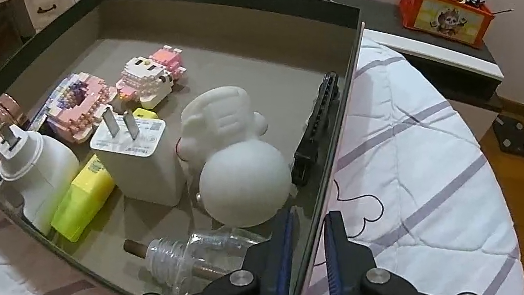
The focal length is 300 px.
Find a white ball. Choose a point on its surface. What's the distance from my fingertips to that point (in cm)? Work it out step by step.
Where the fingertips would meet: at (309, 228), depth ≈ 12.9 cm
White ball: at (245, 179), depth ≈ 13.1 cm
Forward = object depth - fingertip depth = 13.1 - 12.9 = 0.2 cm
Right of the fingertips ≈ -2.8 cm
Down from the fingertips ≈ -2.1 cm
Distance = sqrt(forward^2 + right^2 + down^2) = sqrt(0.2^2 + (-2.8)^2 + (-2.1)^2) = 3.5 cm
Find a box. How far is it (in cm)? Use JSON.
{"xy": [438, 16], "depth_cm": 92.9}
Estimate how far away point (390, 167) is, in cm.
19.3
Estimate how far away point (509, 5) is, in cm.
100.2
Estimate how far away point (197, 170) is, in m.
0.15
